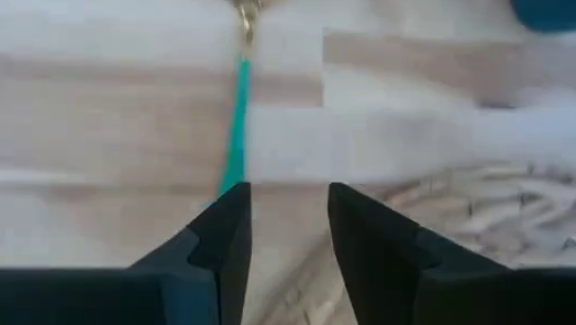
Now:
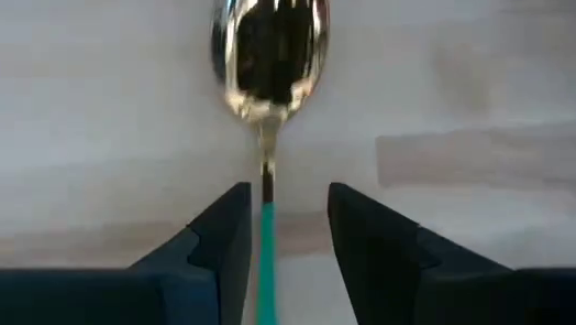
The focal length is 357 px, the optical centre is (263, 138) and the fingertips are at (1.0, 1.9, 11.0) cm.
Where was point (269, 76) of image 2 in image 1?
out of view
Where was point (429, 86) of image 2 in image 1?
[361, 1]
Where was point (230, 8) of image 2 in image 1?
out of view
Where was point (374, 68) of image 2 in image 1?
out of view
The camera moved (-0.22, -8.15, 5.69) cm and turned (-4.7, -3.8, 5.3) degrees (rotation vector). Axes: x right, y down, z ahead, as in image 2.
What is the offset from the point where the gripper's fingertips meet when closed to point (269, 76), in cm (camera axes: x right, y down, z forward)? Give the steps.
Same point in image 1: out of view, so can't triangulate
Depth ≈ 11.9 cm
Right of the camera = (x - centre x) * depth / focal length = (269 - 263) * 11.9 / 357 = 0.2 cm
Down from the camera = (y - centre y) * depth / focal length = (76 - 138) * 11.9 / 357 = -2.1 cm
Offset = (right, down, depth) - fingertips = (0.2, -2.1, 11.9) - (1.0, 1.9, 11.0) = (-0.8, -4.0, 0.9) cm
Between the fingers? no
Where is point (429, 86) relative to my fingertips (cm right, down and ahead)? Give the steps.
Same point in image 1: (361, 1)
Lens distortion: small
Without the rotation = (361, 1) rotated by (4.7, 3.8, -5.3) degrees = (376, -47)
Parallax in y = -47 - 86 = -133 px
Pixels from centre = -47 - 138 = -185 px
Depth = (focal length * move down - pixels from centre * move ahead) / parallax = (357 * (-8.15) - (-185) * 5.69) / (-133) = (-2909.55 - (-1052.65)) / (-133) = -1856.9 / (-133) = 14.0 cm
Right of the camera = (x - centre x) * depth / focal length = (429 - 263) * 14.0 / 357 = 6.5 cm
Down from the camera = (y - centre y) * depth / focal length = (86 - 138) * 14.0 / 357 = -2.0 cm
Offset = (right, down, depth) - fingertips = (6.5, -2.0, 14.0) - (1.0, 1.9, 11.0) = (5.5, -3.9, 3.0) cm
Between the fingers? no
